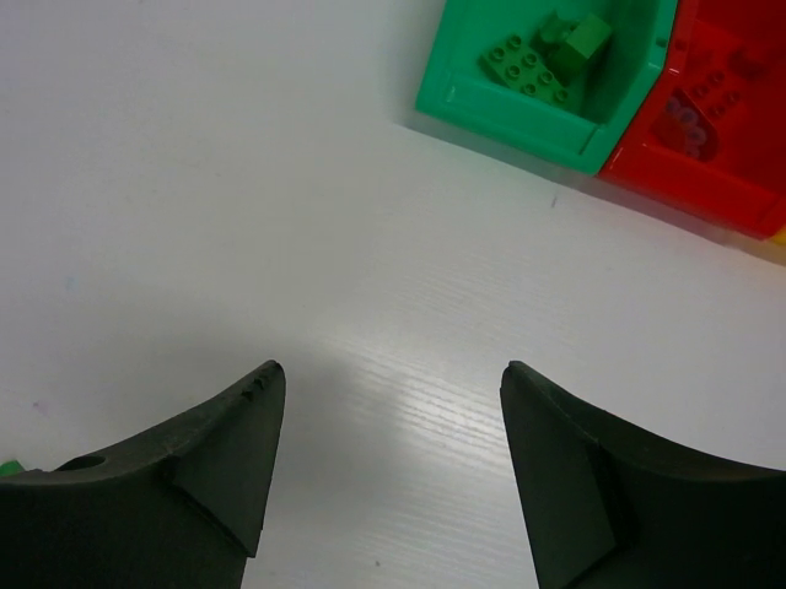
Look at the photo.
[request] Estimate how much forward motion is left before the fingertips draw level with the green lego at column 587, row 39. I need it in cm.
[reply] Roughly 24.5 centimeters.
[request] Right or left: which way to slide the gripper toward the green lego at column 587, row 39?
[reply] Right, that's it.
